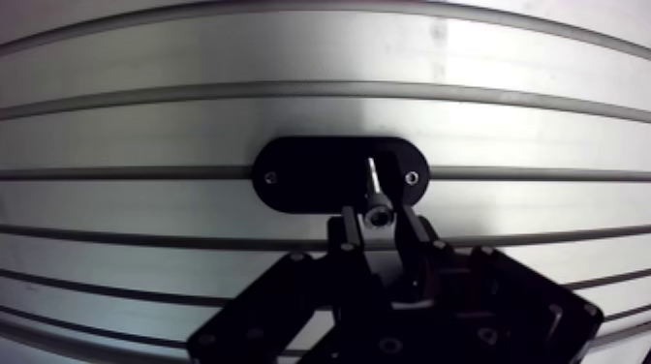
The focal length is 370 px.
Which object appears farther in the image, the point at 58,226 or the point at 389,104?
the point at 58,226

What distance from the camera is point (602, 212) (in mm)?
229

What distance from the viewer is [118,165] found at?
224 millimetres

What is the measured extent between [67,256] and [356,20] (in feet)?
0.902

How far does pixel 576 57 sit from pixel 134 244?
33.7 centimetres

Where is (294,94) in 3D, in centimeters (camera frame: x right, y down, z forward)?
(-1.0, -5.3, 21.1)

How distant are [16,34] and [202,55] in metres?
0.157

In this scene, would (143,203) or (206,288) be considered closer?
(143,203)

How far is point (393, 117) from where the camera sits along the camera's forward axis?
21.1 cm

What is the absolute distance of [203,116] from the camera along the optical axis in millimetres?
213

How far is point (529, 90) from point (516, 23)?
0.044 metres

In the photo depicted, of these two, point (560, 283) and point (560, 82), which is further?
point (560, 283)

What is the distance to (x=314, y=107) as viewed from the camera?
21.1cm

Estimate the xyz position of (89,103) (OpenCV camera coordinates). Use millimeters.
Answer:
(-149, -56, 214)

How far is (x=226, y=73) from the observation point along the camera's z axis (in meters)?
0.204

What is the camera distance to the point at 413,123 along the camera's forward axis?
0.696ft

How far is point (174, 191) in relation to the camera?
0.230 m

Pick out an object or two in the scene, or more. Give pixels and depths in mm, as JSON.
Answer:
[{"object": "black oval plate", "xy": [299, 174], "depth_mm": 213}, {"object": "bolt", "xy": [376, 215], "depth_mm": 174}, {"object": "small screw", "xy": [269, 177], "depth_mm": 214}]
